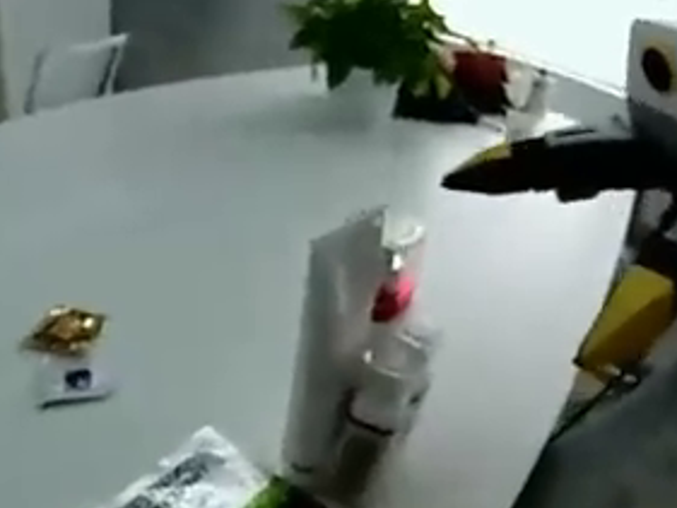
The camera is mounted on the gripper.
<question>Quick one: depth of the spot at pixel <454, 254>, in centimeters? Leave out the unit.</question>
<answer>62.1</answer>
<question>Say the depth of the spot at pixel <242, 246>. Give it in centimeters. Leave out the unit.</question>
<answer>56.2</answer>
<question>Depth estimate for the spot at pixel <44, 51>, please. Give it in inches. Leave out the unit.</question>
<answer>38.0</answer>
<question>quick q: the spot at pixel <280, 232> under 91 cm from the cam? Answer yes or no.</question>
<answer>Yes.</answer>
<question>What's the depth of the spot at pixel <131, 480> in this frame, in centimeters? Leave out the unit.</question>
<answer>28.4</answer>
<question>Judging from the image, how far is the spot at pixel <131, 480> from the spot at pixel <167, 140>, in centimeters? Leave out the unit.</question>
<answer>70.1</answer>
